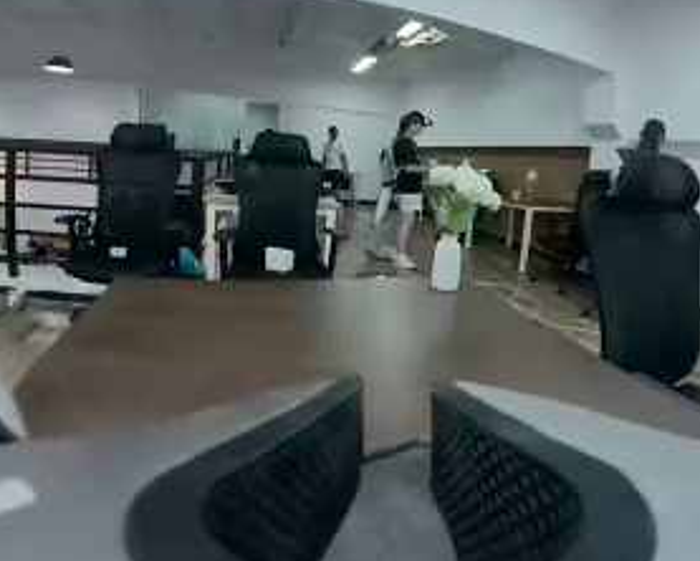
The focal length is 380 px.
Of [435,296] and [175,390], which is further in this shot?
[435,296]

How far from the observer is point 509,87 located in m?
4.33

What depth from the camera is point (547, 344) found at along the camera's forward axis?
0.59m

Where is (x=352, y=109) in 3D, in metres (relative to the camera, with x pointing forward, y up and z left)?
(4.682, 2.230, 0.000)

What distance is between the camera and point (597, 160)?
10.571 ft

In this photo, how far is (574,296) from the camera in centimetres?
306.1

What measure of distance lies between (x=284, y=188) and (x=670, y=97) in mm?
3177

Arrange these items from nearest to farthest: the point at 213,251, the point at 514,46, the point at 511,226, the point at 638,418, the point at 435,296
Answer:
the point at 638,418, the point at 435,296, the point at 213,251, the point at 514,46, the point at 511,226

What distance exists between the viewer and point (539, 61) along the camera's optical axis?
12.192 feet

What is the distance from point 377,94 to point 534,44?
8.559ft

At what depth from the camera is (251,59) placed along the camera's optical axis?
177.54 inches

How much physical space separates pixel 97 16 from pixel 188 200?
4.34m

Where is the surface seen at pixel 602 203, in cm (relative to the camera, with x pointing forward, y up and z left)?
(82.2, 17.3, -63.4)

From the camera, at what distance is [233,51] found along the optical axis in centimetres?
448.3

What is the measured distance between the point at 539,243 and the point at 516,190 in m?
1.03

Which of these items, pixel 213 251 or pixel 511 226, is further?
pixel 511 226

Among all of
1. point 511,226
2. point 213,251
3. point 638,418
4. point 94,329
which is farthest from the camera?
point 511,226

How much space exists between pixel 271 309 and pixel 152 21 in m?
5.59

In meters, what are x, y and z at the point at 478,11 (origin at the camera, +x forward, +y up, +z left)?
(2.221, 1.938, -0.919)

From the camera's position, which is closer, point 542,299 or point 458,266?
point 458,266

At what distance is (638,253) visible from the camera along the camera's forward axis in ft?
2.75

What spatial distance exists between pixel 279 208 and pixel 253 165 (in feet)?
0.89

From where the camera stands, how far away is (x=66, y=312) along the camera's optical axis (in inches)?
89.92
